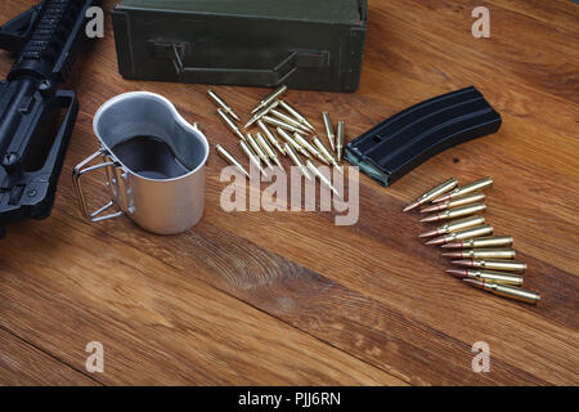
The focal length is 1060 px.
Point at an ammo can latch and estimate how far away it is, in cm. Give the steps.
Pixel: (239, 74)
Edges: (153, 54), (328, 66)
Apparent size = sqrt((328 - 153)^2 + (66 - 54)^2) = 175 px
Physical size: about 14.7 cm
Distance from the camera = focal length * physical size / apparent size = 1060 * 14.7 / 175 = 89.0 cm
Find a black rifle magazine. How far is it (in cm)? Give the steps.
Pixel: (422, 134)
Edges: (353, 164), (489, 104)
Apparent size = sqrt((489 - 353)^2 + (164 - 104)^2) = 149 px
Physical size: about 12.2 cm
Distance from the camera = focal length * physical size / apparent size = 1060 * 12.2 / 149 = 86.8 cm
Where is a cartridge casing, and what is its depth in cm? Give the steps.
Pixel: (489, 276)
Edges: (447, 271), (523, 281)
Apparent size = sqrt((523 - 447)^2 + (281 - 271)^2) = 77 px
Physical size: about 5.7 cm
Distance from the camera = focal length * physical size / apparent size = 1060 * 5.7 / 77 = 78.5 cm
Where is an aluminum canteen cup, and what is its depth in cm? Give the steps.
Pixel: (147, 164)
Edges: (121, 94), (174, 233)
Apparent size = sqrt((174 - 121)^2 + (233 - 94)^2) = 149 px
Physical size: about 11.0 cm
Distance from the camera = focal length * physical size / apparent size = 1060 * 11.0 / 149 = 78.3 cm
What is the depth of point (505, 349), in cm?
75.6
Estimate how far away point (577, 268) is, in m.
0.804
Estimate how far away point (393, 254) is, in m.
0.802
